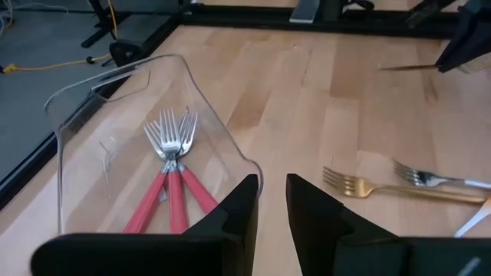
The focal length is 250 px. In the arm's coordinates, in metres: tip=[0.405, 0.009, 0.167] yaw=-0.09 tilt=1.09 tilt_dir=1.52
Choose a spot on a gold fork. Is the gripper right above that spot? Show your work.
Gold fork: pixel (399, 190)
Spot straight below the gripper: below the image
Offset right in the image ≈ 0.151 m
Offset up in the image ≈ 0.090 m
Image right, in the arm's axes = (cos(yaw), sin(yaw)) = (cos(-0.09), sin(-0.09)) = (0.996, -0.090)
Image up, in the arm's axes = (-sin(yaw), cos(yaw)) = (0.090, 0.996)
Move = offset right · image right + offset up · image up = 0.151 · (0.996, -0.090) + 0.090 · (0.090, 0.996) = (0.158, 0.076) m
Target = tip + move = (0.405, 0.009) + (0.158, 0.076) = (0.563, 0.085) m
Distance to move = √(0.158² + 0.076²) = 0.175 m
Lined up (within 0.02 m)? 0.175 ≥ 0.02, so no
